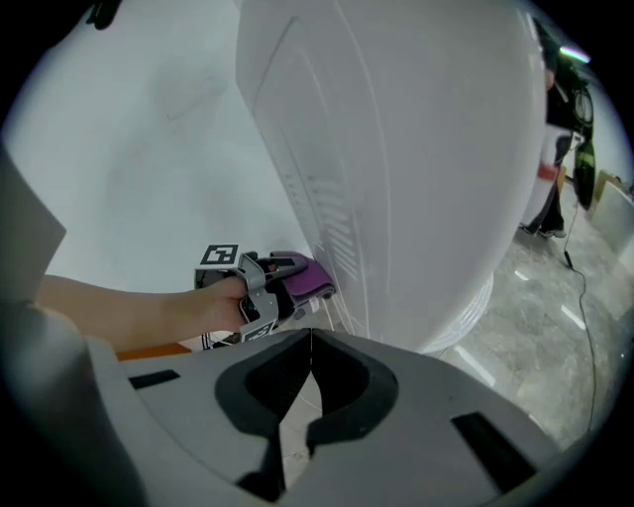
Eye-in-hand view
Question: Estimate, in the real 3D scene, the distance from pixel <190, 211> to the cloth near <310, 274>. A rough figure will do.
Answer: 0.42 meters

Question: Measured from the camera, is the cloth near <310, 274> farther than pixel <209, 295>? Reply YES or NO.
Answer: YES

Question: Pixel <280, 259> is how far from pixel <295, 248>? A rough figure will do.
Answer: 0.34 meters

